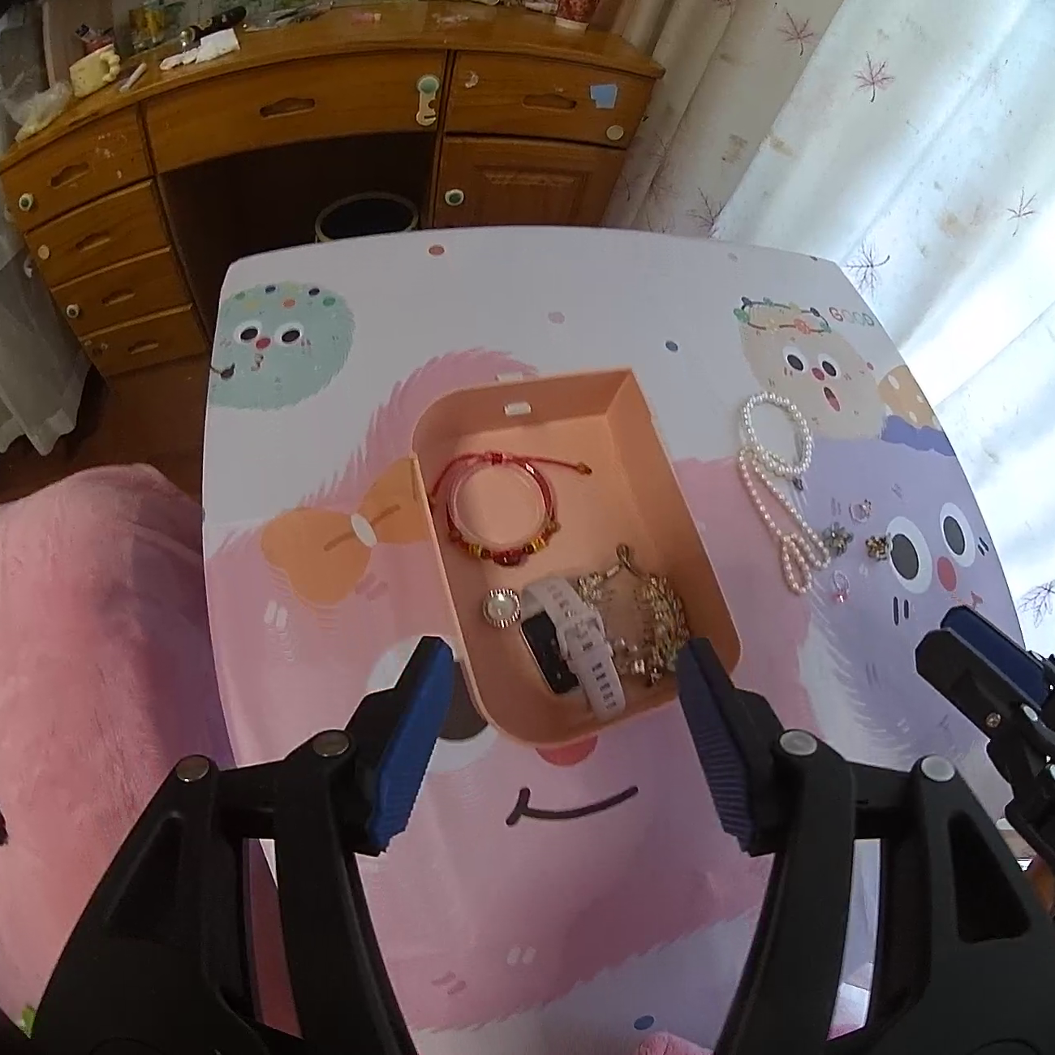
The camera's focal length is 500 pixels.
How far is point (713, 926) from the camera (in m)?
0.21
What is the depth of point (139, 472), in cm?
40.6
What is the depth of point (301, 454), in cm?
26.2
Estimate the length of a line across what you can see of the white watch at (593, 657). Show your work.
True size ≈ 6.9 cm
Edge pixels: (547, 578), (623, 709)
Apparent size = √((623 - 547)² + (709 - 578)²) = 151 px
